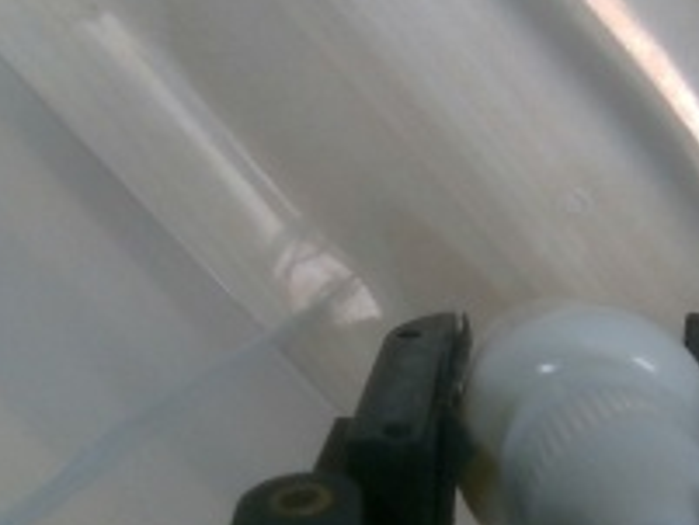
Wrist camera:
How far is the point at (67, 203) from where the picture was taken? Reply in plain English.
Answer:
The point at (67, 203) appears at a camera distance of 175 mm.
Nearer to camera: the point at (648, 467), or the point at (238, 74)? Reply in plain English.
Answer:
Checking the point at (648, 467) against the point at (238, 74), the one with less depth is the point at (648, 467).
Can you tell if the point at (182, 217) is closer to the camera than the point at (443, 356)?
Answer:
No.
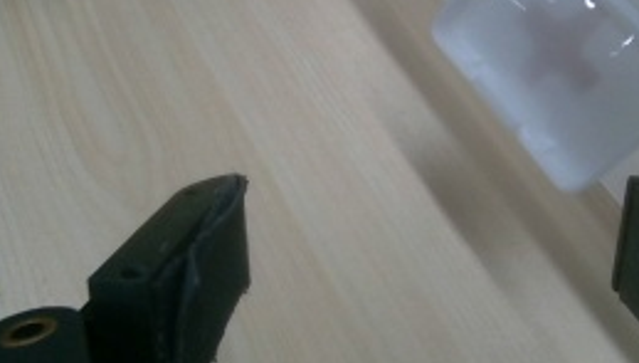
How far is the point at (610, 342) from where the picture was taken? Reply in plain English.
Answer:
The point at (610, 342) appears at a camera distance of 176 mm.
Can you tell if the point at (109, 225) is closer to the camera than the point at (632, 250)?
Answer:
No.
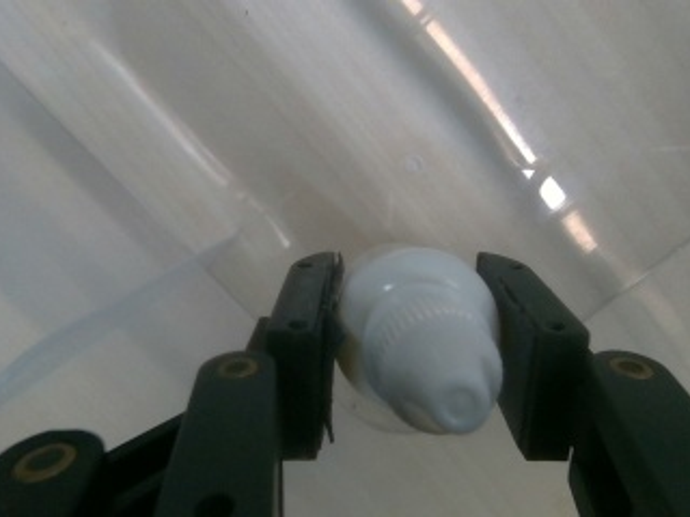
How far is the point at (602, 309) from where the picture was taken? Reply in plain English.
Answer:
The point at (602, 309) appears at a camera distance of 146 mm.
Can you tell if the point at (494, 65) is closer to the camera than the point at (525, 345)?
Answer:
No.
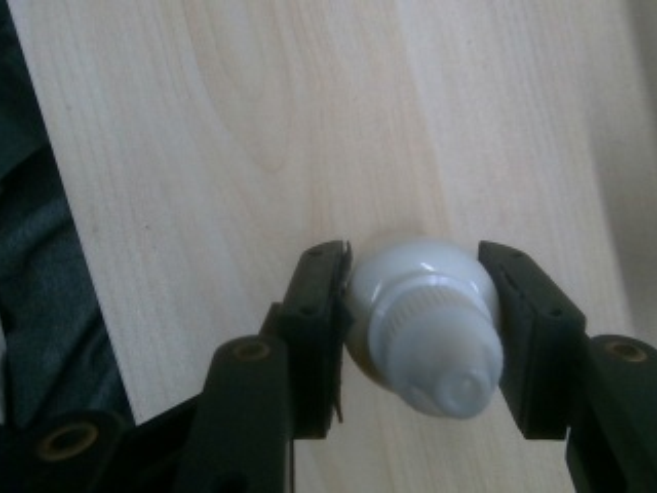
How far is the point at (364, 348) from where the picture was taken? Reply in plain English.
Answer:
The point at (364, 348) appears at a camera distance of 83 mm.
Can you tell if the point at (292, 105) is closer to the camera than the point at (35, 268)?
Answer:
Yes.
